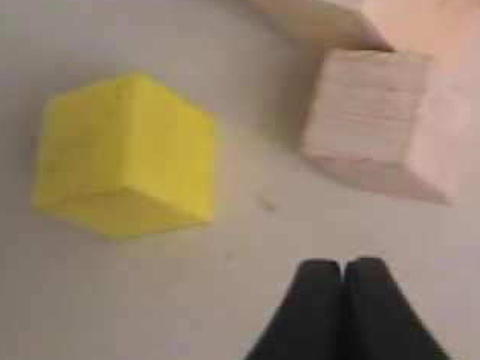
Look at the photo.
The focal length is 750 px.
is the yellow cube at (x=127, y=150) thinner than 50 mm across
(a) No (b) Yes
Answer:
(a) No
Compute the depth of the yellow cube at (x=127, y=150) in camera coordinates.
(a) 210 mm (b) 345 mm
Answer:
(b) 345 mm
